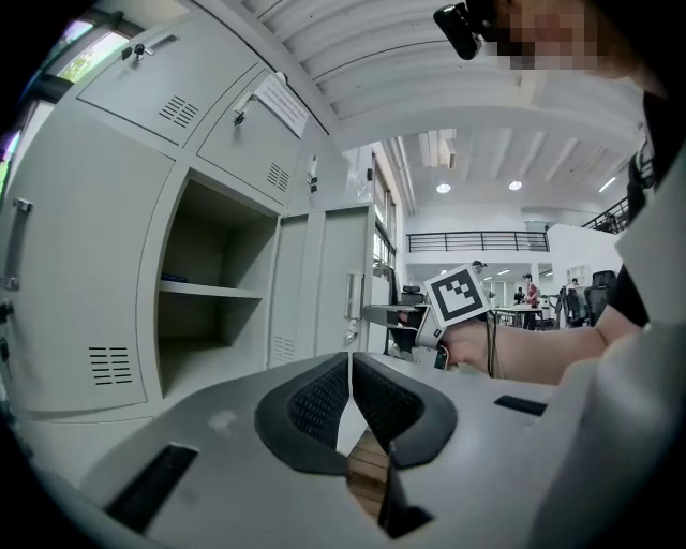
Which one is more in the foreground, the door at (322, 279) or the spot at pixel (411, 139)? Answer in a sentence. Between the door at (322, 279) and the spot at pixel (411, 139), the one closer to the camera is the door at (322, 279).
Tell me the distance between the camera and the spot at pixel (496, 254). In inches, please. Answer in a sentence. The estimated depth of the spot at pixel (496, 254) from the camera is 180.5 inches.
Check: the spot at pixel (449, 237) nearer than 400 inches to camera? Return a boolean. True
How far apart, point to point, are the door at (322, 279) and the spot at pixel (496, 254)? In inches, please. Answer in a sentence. As the crow flies, the door at (322, 279) to the spot at pixel (496, 254) is 274.6 inches.
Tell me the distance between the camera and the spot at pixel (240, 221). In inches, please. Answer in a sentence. The distance between the lens and the spot at pixel (240, 221) is 19.0 inches.
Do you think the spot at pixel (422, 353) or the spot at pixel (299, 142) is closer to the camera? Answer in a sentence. For the spot at pixel (422, 353) versus the spot at pixel (299, 142), closer to the camera is the spot at pixel (422, 353).
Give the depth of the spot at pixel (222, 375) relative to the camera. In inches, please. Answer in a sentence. From where the picture was taken, the spot at pixel (222, 375) is about 11.3 inches away.
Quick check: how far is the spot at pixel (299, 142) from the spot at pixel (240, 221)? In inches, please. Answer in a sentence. Between the spot at pixel (299, 142) and the spot at pixel (240, 221), the distance is 13.1 inches.
